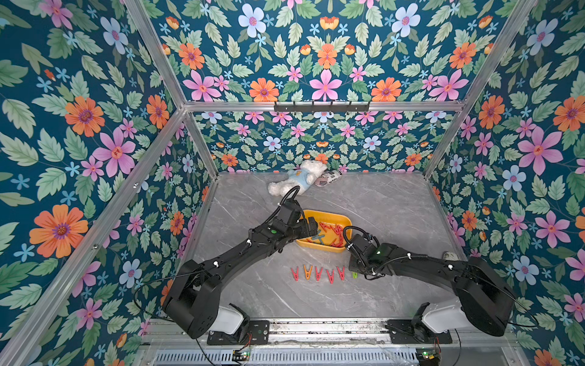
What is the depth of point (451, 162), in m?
1.074
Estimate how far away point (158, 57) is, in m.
0.792
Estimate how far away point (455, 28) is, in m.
0.749
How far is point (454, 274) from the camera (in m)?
0.467
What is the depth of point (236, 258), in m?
0.507
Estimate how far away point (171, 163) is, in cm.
91.4
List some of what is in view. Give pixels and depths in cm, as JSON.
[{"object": "orange clothespin", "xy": [307, 272], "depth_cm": 87.4}, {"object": "black hook rail", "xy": [313, 108], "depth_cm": 93.9}, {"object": "small printed pouch", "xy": [327, 177], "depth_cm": 116.2}, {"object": "aluminium front rail", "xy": [282, 333], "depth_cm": 76.4}]
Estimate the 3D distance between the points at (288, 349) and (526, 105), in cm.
108.7
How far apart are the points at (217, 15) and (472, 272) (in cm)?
101.6
